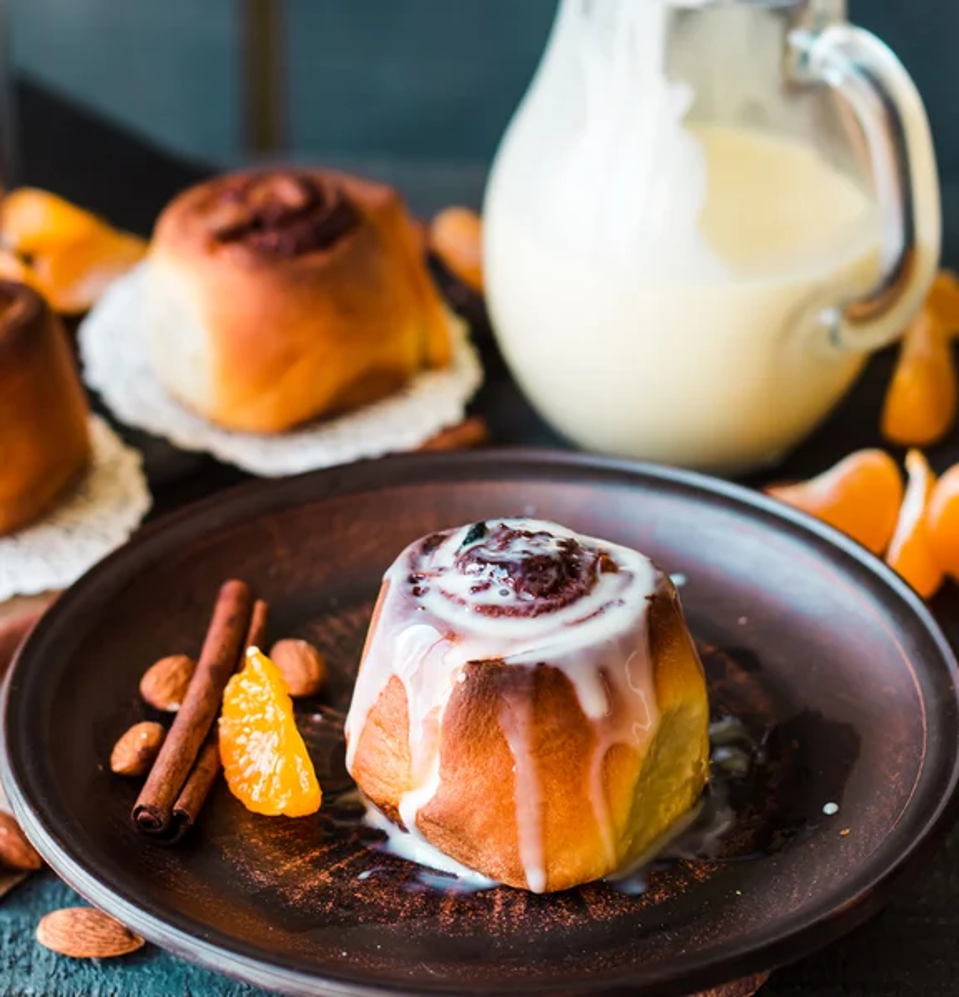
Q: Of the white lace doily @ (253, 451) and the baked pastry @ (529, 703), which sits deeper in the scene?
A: The white lace doily.
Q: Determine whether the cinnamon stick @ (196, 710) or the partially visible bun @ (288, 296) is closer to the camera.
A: The cinnamon stick.
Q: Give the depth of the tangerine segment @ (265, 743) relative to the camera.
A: Approximately 44.0 cm.
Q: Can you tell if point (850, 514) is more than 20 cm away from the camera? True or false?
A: True.
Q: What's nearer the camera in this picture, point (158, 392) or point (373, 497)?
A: Point (373, 497).
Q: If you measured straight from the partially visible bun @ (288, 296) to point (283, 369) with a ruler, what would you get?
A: Approximately 2.0 cm.
